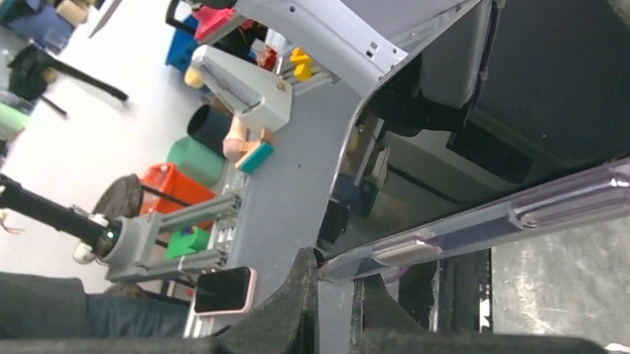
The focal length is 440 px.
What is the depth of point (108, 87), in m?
2.457
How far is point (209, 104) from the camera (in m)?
2.490
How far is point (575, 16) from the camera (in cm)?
9.3
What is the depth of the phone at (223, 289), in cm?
78.0
